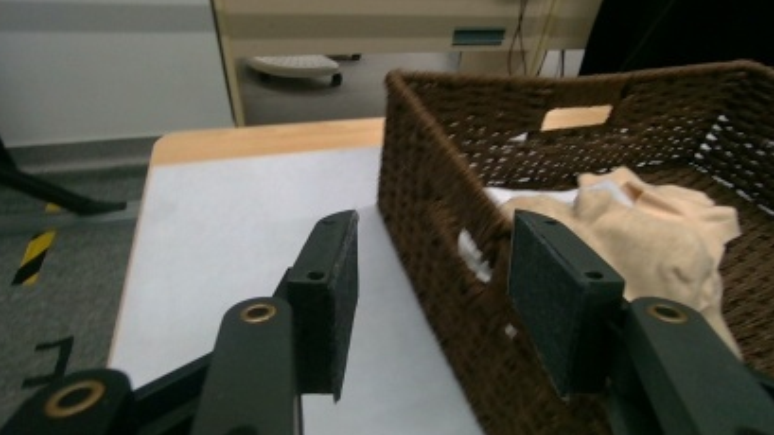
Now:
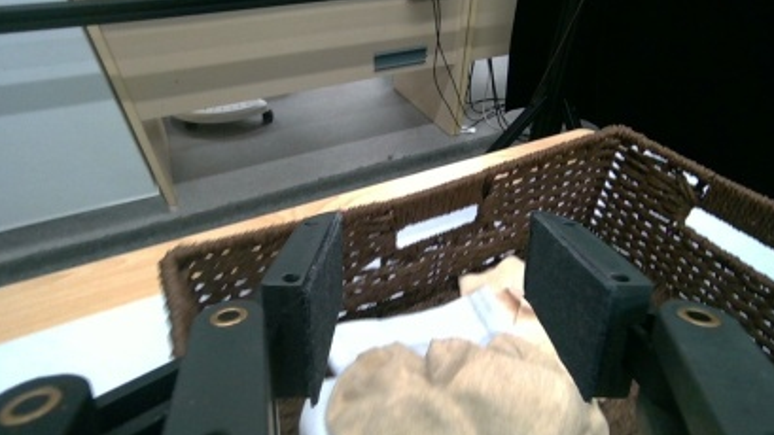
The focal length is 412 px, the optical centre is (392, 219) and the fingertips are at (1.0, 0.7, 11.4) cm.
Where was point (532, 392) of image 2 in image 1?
[669, 233]
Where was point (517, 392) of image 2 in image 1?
[655, 232]
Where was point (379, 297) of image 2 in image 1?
[510, 177]
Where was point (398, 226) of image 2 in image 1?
[550, 104]
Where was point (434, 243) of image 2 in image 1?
[569, 133]
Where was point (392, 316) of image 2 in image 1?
[524, 190]
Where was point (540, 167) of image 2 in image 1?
[671, 83]
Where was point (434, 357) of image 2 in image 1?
[583, 200]
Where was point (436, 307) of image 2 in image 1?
[559, 191]
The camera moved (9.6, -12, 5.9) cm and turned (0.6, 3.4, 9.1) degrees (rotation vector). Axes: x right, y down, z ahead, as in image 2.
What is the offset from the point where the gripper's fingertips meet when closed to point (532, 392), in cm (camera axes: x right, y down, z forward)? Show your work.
In image 1: (669, 233)
Lens distortion: small
Corrected for the turn = (669, 233) rotated by (-0.6, -3.4, -9.1) degrees = (634, 196)
Shift in y = 196 - 392 = -196 px
Pixels from centre = 196 - 219 = -23 px
Depth = (focal length · move down - pixels from centre · move ahead) / shift = (412 · (-12) - (-23) · 5.9) / (-196) = (-4944 - (-135.7)) / (-196) = -4808.3 / (-196) = 24.5 cm
Right of the camera = (x - centre x) · depth / focal length = (532 - 392) · 24.5 / 412 = 8.3 cm
Down from the camera = (y - centre y) · depth / focal length = (392 - 219) · 24.5 / 412 = 10.3 cm
From the fingertips = (right, down, depth) - fingertips = (8.3, 10.3, 24.5) - (1.0, 0.7, 11.4) = (7.3, 9.6, 13.1) cm
Would closing now pinch that exact spot? no
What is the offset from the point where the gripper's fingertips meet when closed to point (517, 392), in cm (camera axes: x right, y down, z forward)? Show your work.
In image 1: (655, 232)
Lens distortion: small
Corrected for the turn = (655, 232) rotated by (-0.6, -3.4, -9.1) degrees = (621, 197)
Shift in y = 197 - 392 = -195 px
Pixels from centre = 197 - 219 = -22 px
Depth = (focal length · move down - pixels from centre · move ahead) / shift = (412 · (-12) - (-22) · 5.9) / (-195) = (-4944 - (-129.8)) / (-195) = -4814.2 / (-195) = 24.7 cm
Right of the camera = (x - centre x) · depth / focal length = (517 - 392) · 24.7 / 412 = 7.5 cm
Down from the camera = (y - centre y) · depth / focal length = (392 - 219) · 24.7 / 412 = 10.4 cm
From the fingertips = (right, down, depth) - fingertips = (7.5, 10.4, 24.7) - (1.0, 0.7, 11.4) = (6.5, 9.7, 13.3) cm
Would closing now pinch that exact spot? no
